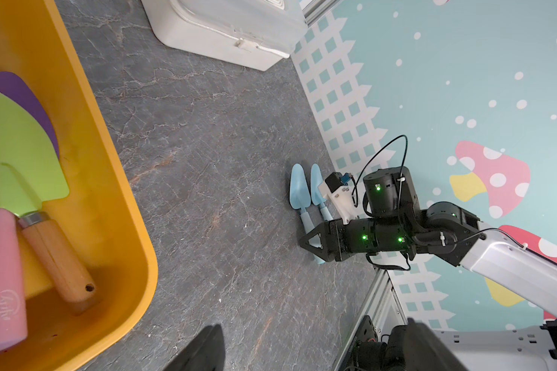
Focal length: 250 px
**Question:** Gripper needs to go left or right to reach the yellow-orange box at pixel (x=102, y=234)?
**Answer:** Hmm, left.

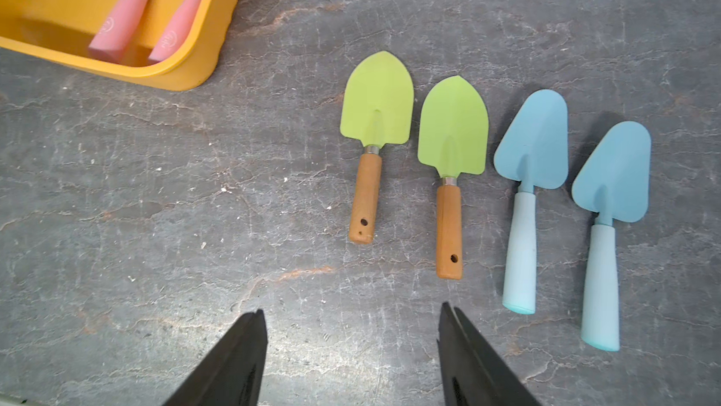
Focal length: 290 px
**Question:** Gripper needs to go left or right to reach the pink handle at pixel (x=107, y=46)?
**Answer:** Hmm, left.

